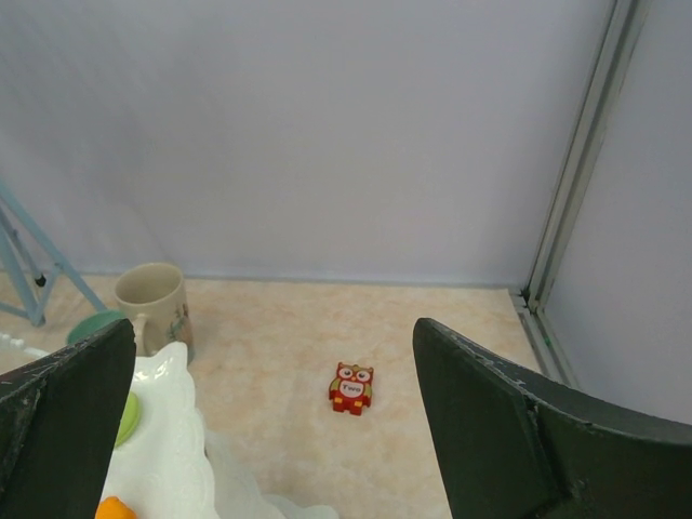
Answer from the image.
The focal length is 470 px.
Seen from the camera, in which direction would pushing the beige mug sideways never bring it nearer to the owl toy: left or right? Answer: left
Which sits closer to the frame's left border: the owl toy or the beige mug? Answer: the beige mug
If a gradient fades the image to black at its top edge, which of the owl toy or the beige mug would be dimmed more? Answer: the beige mug
